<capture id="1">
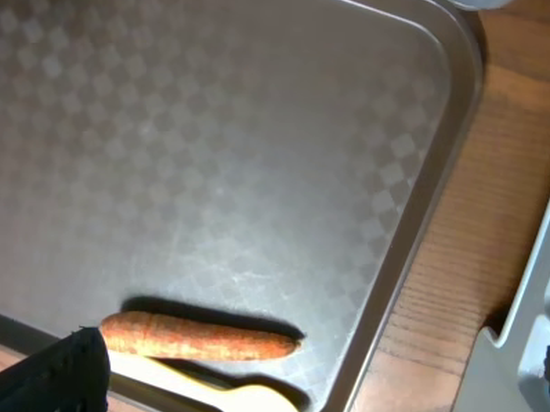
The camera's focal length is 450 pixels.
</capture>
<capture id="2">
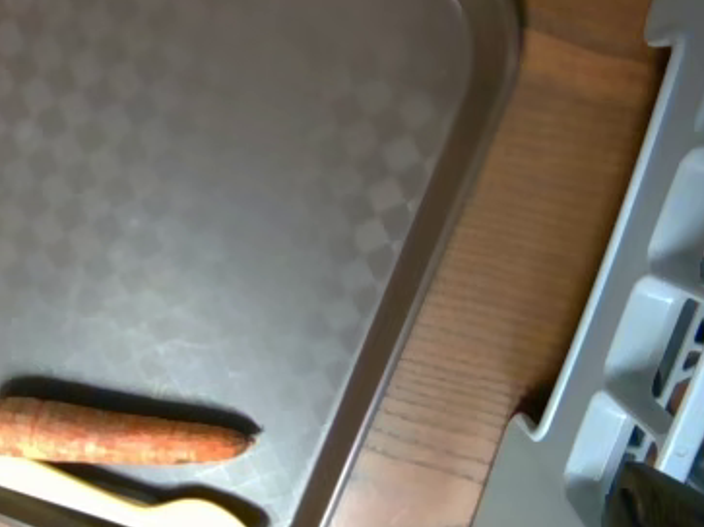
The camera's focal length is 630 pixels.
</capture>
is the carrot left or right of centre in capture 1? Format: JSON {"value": "left"}
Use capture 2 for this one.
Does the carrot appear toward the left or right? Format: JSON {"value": "left"}
